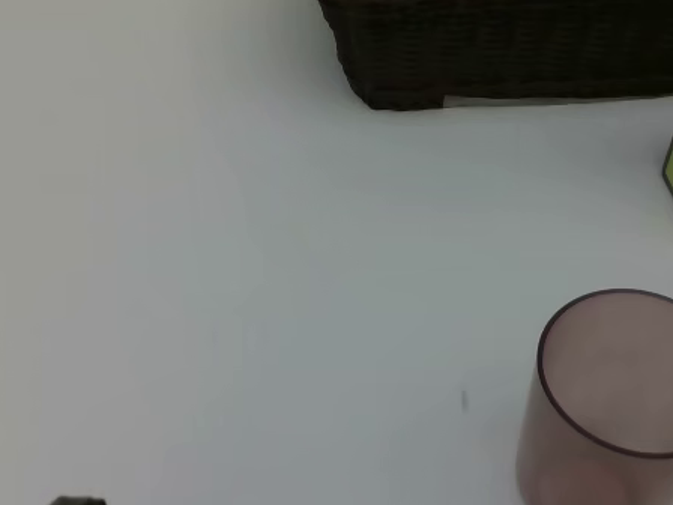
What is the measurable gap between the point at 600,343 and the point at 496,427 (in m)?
0.074

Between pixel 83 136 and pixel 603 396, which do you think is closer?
pixel 603 396

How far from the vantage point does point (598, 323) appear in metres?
0.338

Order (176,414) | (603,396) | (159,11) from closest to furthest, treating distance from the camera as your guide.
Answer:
(603,396)
(176,414)
(159,11)

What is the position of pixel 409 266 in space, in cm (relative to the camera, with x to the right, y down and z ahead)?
(3.7, 0.7, 46.1)

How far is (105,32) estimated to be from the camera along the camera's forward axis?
598mm

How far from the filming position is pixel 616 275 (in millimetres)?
455

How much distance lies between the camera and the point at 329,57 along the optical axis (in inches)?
22.79

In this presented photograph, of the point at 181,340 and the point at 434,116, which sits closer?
the point at 181,340

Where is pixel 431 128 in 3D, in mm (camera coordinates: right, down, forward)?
(56, -72, 533)

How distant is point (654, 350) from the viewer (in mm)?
340

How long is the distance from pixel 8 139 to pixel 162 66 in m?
0.103

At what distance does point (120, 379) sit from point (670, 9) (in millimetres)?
334

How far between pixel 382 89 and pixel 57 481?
0.911 ft

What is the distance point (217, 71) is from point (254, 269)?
0.539 ft

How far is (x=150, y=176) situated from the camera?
0.509 m

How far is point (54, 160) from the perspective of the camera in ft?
1.703

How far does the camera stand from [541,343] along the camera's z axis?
1.029 feet

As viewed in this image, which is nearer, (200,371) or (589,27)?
(200,371)

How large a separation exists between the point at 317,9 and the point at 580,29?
19.2cm

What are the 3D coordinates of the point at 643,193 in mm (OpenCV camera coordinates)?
(167, -32, 494)

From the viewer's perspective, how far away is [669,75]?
1.720 feet

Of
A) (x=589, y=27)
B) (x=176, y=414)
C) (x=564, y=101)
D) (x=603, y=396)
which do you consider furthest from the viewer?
(x=564, y=101)
